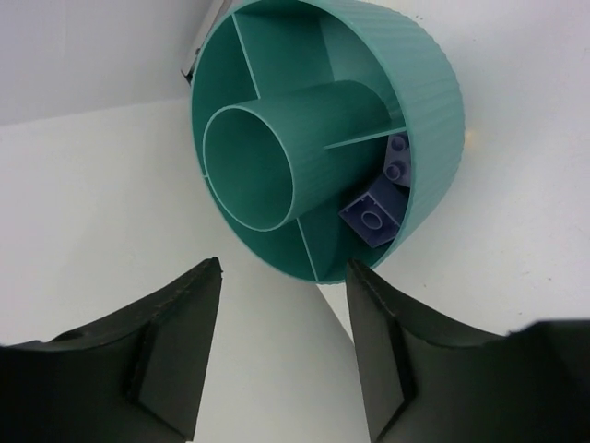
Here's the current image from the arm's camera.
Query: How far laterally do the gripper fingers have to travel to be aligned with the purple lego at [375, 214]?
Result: right: 5.1cm
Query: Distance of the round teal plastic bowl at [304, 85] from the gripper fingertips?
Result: 11.0cm
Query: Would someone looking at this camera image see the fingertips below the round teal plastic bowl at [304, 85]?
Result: yes
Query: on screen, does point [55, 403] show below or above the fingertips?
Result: below
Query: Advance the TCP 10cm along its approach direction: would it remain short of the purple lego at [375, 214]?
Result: no
